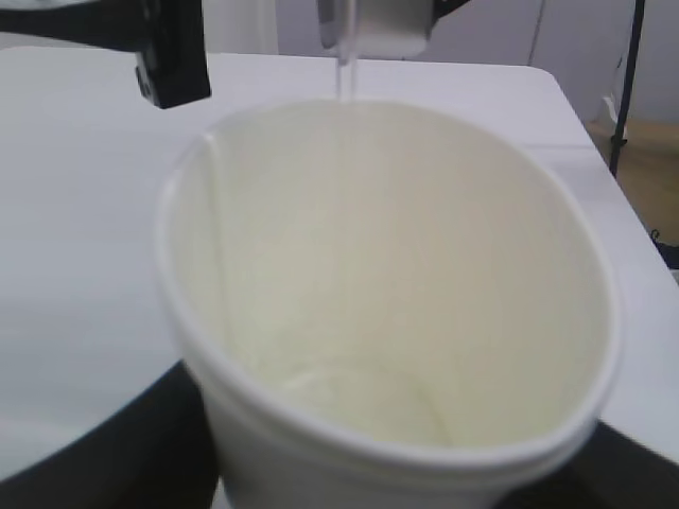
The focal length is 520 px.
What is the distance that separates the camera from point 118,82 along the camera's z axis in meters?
0.459

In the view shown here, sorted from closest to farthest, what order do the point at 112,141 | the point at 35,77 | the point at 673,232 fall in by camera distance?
the point at 112,141 → the point at 35,77 → the point at 673,232

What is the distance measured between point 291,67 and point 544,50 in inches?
34.30

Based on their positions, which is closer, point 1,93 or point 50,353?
point 50,353

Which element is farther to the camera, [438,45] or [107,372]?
[438,45]

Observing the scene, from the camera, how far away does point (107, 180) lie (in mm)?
331

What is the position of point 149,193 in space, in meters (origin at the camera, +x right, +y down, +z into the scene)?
(-0.117, -0.027, 0.321)

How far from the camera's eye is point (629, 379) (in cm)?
21.5

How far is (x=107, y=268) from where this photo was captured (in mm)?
266

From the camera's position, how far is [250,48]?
88.1 centimetres

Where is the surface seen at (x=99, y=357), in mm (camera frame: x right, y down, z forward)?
(-102, 51, 223)

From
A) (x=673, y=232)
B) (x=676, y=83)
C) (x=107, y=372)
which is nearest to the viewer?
(x=107, y=372)

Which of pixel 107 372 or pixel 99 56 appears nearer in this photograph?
pixel 107 372

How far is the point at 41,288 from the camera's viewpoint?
0.255 metres

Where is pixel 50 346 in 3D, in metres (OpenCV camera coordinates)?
(-0.125, 0.047, 0.227)

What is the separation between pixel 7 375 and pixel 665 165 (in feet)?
4.699

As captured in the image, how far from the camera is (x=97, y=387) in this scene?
0.211 m

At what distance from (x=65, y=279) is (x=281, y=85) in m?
0.266

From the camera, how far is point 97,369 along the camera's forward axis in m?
0.218

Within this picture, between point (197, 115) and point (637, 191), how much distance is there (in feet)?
3.642

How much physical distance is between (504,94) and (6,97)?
414 mm

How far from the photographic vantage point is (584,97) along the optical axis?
1.252 meters

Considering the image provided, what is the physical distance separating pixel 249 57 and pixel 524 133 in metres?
0.276
